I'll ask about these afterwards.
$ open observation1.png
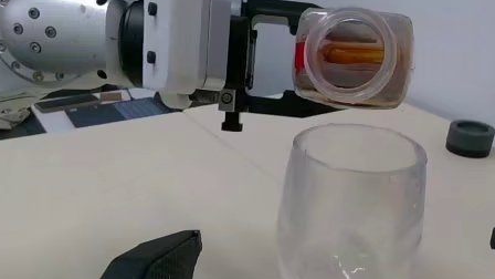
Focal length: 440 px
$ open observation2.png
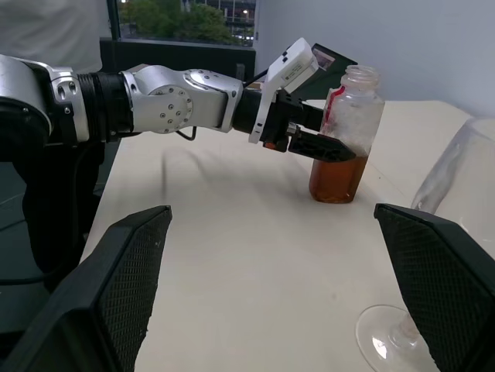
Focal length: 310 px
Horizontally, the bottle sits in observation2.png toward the right.
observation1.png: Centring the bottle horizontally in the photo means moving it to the left.
